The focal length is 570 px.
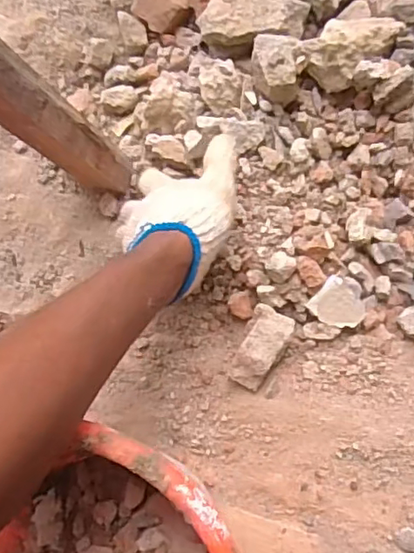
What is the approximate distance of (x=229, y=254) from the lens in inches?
20.01

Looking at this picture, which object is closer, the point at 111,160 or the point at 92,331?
the point at 92,331

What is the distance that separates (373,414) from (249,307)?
137mm

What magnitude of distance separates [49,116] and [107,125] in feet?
0.54

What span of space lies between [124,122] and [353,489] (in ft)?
1.41

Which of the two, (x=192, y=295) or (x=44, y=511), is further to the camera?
(x=192, y=295)

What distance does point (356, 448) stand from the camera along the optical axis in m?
0.45

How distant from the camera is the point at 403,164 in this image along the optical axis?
50.9 centimetres

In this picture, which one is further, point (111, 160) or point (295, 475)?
point (111, 160)

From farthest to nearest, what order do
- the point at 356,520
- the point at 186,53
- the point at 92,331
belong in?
the point at 186,53 > the point at 356,520 > the point at 92,331

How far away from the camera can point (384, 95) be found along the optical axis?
49.1cm

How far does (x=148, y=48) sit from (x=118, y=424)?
37.7cm

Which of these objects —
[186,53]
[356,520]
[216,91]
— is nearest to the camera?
[356,520]

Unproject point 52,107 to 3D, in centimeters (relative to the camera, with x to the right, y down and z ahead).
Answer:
(-12.0, -13.1, 46.1)

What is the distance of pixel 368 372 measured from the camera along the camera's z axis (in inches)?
18.73

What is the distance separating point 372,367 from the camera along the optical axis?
1.565 feet

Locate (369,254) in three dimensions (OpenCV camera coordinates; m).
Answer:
(0.143, -0.019, 0.501)

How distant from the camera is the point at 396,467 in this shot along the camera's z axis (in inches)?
17.54

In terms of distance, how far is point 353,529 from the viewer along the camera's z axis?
44.7cm

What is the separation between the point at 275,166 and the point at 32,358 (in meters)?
0.31

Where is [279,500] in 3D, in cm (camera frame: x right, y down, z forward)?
(6.1, 18.7, 46.6)

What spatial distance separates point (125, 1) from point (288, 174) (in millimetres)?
262

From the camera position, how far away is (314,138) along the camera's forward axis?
1.683 ft
